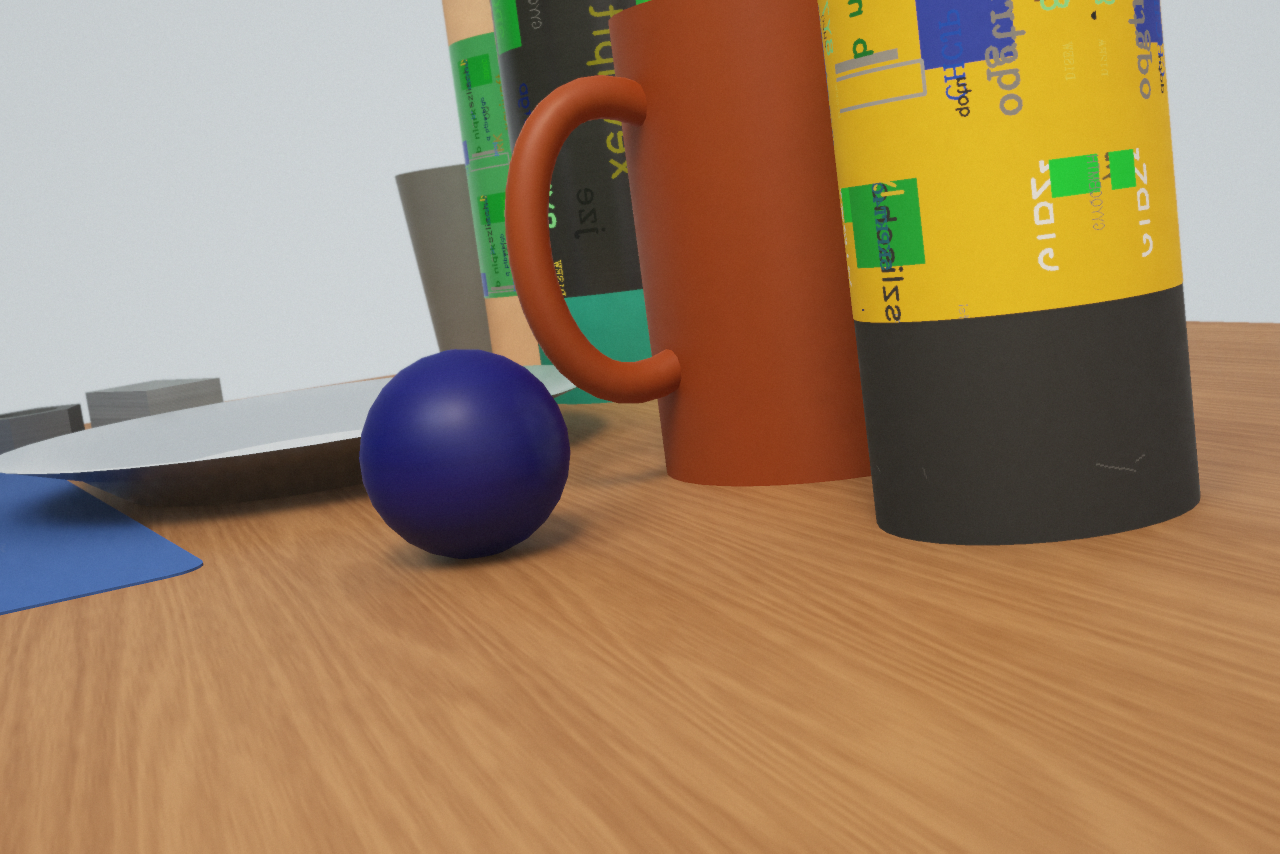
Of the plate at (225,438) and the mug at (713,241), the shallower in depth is the mug.
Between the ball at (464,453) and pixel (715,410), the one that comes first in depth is the ball at (464,453).
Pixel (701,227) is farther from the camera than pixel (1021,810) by 19.2 cm.
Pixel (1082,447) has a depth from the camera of 25.6 cm.
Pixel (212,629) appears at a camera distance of 27.6 cm.
